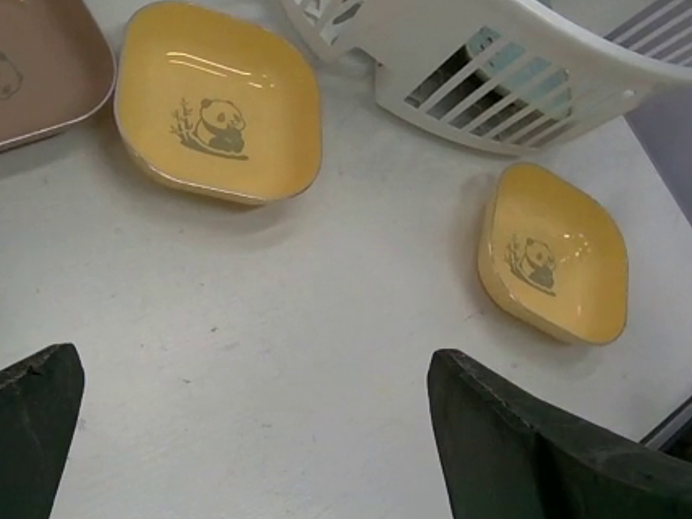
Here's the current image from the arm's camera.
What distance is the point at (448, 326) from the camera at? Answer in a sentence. Judging by eye, the point at (448, 326) is 0.489 m from the camera.
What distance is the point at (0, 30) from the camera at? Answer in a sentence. Judging by eye, the point at (0, 30) is 0.389 m from the camera.
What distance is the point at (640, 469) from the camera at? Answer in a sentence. Judging by eye, the point at (640, 469) is 0.080 m from the camera.
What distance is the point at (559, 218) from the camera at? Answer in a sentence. Judging by eye, the point at (559, 218) is 0.582 m from the camera.
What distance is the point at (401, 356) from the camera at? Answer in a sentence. Judging by eye, the point at (401, 356) is 0.456 m from the camera.
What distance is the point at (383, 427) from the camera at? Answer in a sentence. Judging by eye, the point at (383, 427) is 0.426 m from the camera.
